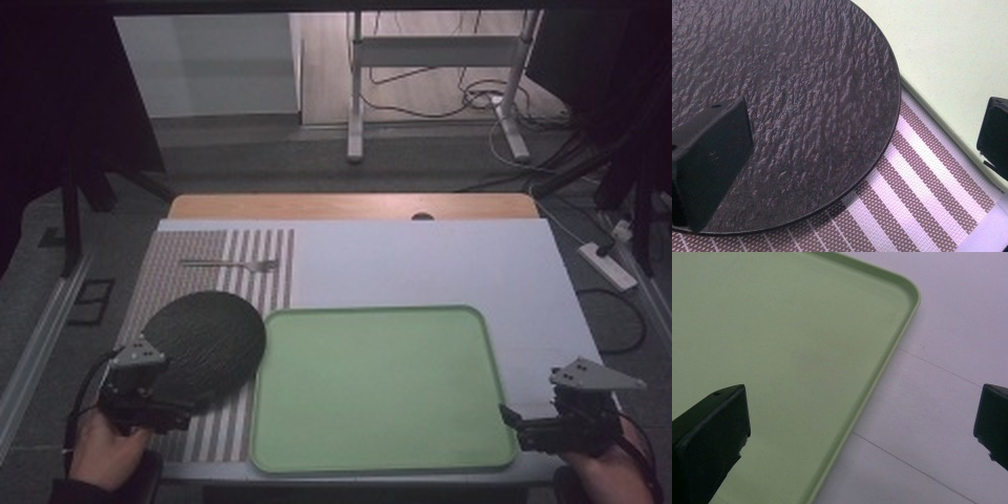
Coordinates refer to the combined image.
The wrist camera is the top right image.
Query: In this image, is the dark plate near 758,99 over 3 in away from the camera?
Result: Yes
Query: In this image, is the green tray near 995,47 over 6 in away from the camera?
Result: Yes
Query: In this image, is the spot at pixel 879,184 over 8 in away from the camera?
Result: No
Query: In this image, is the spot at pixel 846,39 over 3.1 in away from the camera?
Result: Yes
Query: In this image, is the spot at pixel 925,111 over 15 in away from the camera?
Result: No
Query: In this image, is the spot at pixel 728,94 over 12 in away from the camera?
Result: No
